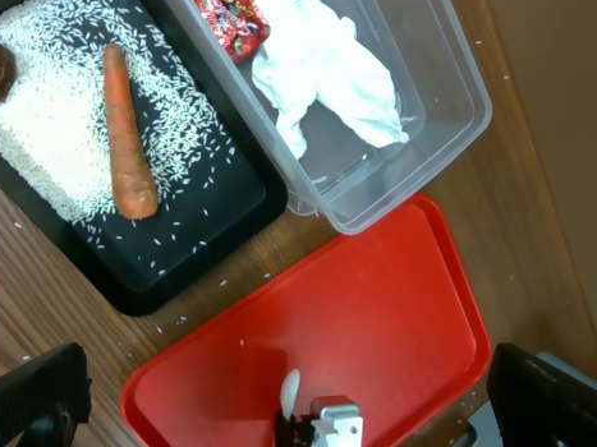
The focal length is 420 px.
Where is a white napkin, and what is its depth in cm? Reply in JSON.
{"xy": [313, 64], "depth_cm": 37.4}
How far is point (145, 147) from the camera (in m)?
0.372
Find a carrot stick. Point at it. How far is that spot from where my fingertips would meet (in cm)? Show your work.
Where the fingertips would meet: at (287, 365), depth ≈ 9.5 cm
Carrot stick: at (134, 196), depth ≈ 34.3 cm
Ahead = object depth - fingertip depth = 34.3 - 9.5 = 24.8 cm
Right of the fingertips ≈ -12.9 cm
Down from the fingertips ≈ -5.2 cm
Distance = sqrt(ahead^2 + right^2 + down^2) = sqrt(24.8^2 + (-12.9)^2 + (-5.2)^2) = 28.4 cm
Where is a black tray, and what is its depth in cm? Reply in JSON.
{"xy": [138, 293], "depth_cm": 39.6}
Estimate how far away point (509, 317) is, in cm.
58.2
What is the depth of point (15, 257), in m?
0.356
